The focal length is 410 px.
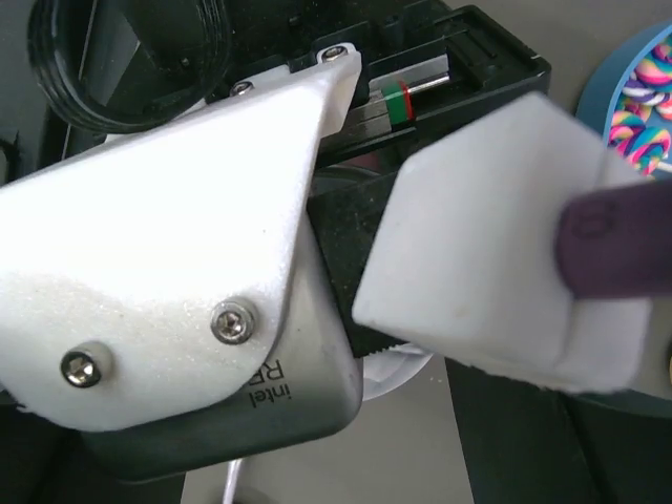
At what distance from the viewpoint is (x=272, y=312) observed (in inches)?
2.25

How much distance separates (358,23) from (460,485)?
11.5 cm

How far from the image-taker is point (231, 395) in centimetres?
6.2

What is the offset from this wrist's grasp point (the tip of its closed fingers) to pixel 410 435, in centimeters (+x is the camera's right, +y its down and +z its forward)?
(5.3, 10.0, 12.4)

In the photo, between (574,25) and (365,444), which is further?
(365,444)

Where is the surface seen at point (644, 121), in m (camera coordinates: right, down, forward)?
(0.138, -0.060, 0.182)

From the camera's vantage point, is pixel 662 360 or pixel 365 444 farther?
pixel 365 444

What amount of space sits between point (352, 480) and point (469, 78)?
0.936 ft

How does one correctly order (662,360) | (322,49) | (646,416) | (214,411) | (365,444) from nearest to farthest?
(646,416), (214,411), (322,49), (662,360), (365,444)

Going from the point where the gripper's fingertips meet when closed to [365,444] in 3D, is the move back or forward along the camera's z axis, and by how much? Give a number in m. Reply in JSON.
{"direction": "forward", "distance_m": 0.133}

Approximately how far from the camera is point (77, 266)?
5.8 cm

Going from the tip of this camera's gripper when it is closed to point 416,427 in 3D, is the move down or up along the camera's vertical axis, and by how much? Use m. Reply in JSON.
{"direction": "down", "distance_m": 0.094}

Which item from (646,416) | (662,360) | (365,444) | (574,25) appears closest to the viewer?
(646,416)

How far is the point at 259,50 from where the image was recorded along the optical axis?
4.10 inches

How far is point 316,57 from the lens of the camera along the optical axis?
9.5 cm

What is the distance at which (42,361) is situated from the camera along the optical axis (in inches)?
2.31

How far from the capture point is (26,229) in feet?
0.193

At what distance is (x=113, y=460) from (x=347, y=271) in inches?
1.86

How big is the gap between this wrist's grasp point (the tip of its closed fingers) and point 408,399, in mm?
145

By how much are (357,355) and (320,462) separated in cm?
26.8

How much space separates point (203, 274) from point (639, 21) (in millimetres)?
221

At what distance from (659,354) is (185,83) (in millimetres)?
270

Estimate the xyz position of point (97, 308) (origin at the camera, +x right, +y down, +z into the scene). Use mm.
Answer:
(-34, 8, 58)

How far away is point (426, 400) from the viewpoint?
26.2 cm

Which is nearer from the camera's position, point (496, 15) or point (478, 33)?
point (478, 33)

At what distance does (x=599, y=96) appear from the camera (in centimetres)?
16.7

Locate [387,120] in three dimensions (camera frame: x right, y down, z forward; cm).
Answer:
(1.2, -3.2, 9.7)
